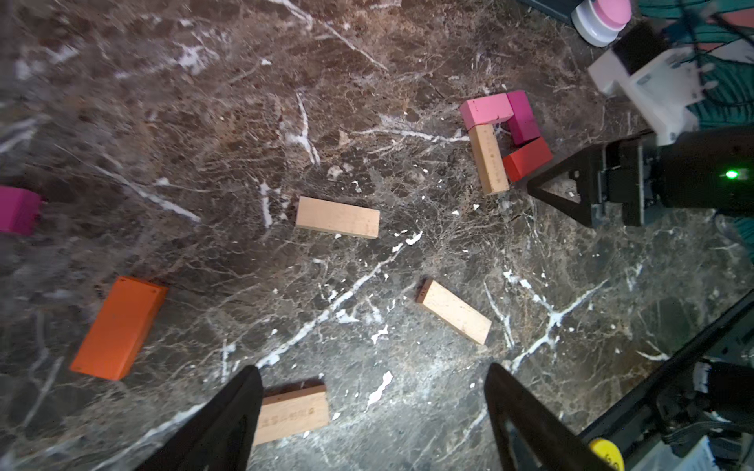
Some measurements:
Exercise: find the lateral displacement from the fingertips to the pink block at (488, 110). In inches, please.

right by 5.5

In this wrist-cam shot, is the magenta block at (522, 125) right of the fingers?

Yes

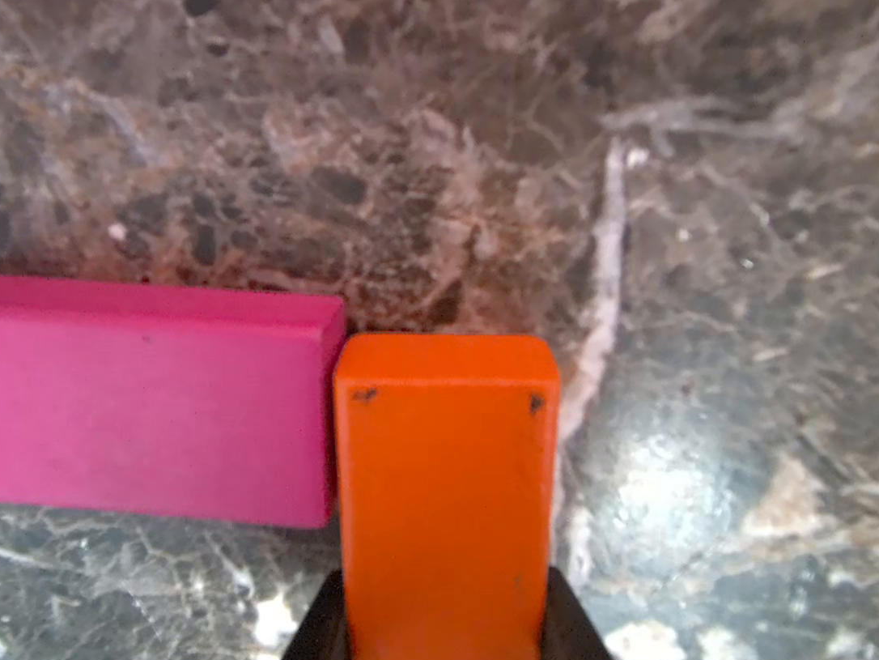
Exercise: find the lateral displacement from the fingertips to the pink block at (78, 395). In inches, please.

left by 1.9

